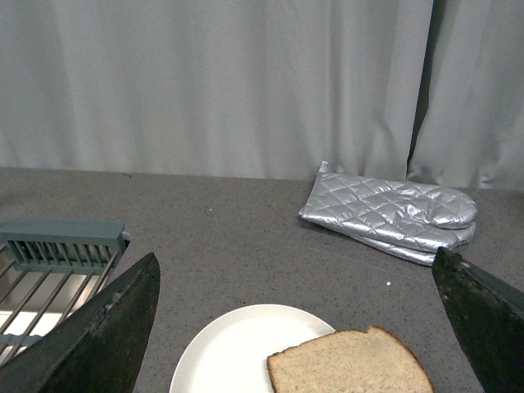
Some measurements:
**Required end-effector translation to the bread in m? Positive means right and down and forward.**
(0.073, 0.228, 0.119)

**alignment move for the plate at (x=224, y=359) in m? Positive means right and down.**
(-0.049, 0.251)

**If the hand keeps moving straight where it points, how far until the fingertips are level with the plate in m?**
0.135

